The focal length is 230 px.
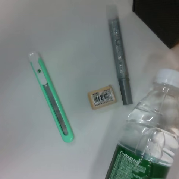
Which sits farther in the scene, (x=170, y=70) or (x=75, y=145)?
(x=75, y=145)

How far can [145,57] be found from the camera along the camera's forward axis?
0.287 metres

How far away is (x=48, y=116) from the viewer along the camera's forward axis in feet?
0.972

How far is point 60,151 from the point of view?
11.40 inches

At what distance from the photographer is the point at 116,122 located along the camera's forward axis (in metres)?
0.283

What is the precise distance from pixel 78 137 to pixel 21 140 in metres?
0.076

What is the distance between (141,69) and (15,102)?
0.172 meters

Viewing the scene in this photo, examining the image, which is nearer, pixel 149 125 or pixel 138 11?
pixel 149 125

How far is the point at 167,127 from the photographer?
9.03 inches

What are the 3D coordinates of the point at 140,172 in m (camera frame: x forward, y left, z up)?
(0.218, -0.049, -0.079)

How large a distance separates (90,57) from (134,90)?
7.2 centimetres

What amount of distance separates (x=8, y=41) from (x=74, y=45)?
3.74 inches

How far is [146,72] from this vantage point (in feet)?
0.935

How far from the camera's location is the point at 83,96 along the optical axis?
29.3 centimetres

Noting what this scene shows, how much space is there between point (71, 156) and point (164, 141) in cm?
12.0

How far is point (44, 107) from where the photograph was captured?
0.298 metres

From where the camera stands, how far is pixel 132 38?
0.959ft

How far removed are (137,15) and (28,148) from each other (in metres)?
0.222

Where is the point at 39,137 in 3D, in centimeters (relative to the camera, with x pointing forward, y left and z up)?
(29.5, 6.5, -6.3)

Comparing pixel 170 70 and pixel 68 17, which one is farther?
pixel 68 17

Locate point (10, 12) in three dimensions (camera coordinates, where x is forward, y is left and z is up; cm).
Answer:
(32.2, 11.2, 10.8)
